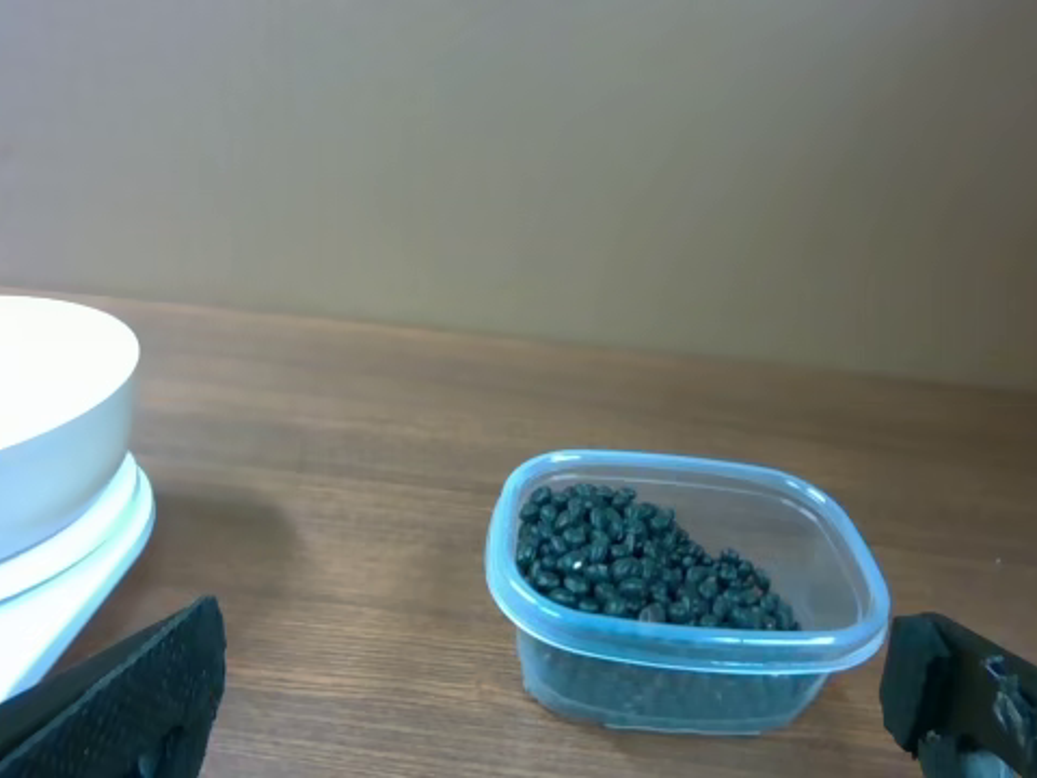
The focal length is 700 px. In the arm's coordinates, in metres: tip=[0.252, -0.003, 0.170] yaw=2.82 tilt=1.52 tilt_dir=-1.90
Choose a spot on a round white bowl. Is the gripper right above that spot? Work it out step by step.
Round white bowl: at (7, 368)
Going straight down, the gripper lands: below the picture
Gap right in the picture ~ -0.277 m
Gap up in the picture ~ 0.250 m
Picture right, in the arm's axes = (cos(yaw), sin(yaw)) = (cos(2.82), sin(2.82)) = (-0.949, 0.316)
Picture up, in the arm's axes = (-sin(yaw), cos(yaw)) = (-0.316, -0.949)
Move = gap right * picture right + gap up * picture up = -0.277 * (-0.949, 0.316) + 0.250 * (-0.316, -0.949) = (0.184, -0.325) m
Target = tip + move = (0.252, -0.003) + (0.184, -0.325) = (0.436, -0.328) m
Distance to move = sqrt(0.184**2 + (-0.325)**2) = 0.373 m
Lined up (within 0.02 m)? 0.373 >= 0.02, so no
